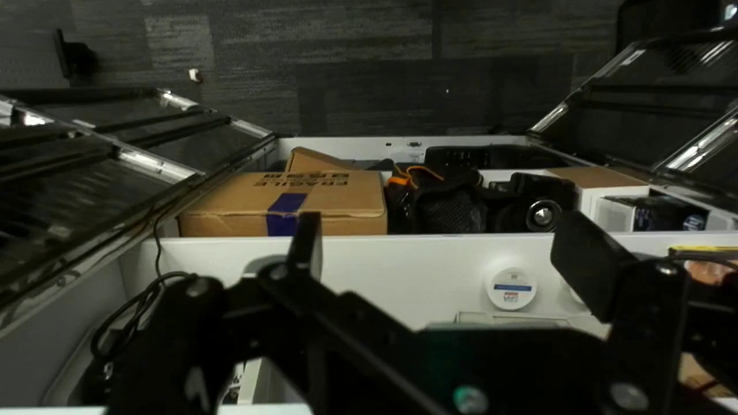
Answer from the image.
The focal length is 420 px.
- the spot at pixel (452,362) camera distance: 0.074 m
- farther item, the round white spool located at (511,291) vs the spot at pixel (437,103): the spot at pixel (437,103)
- the cardboard carton located at (242,202) z distance from camera: 0.669 m
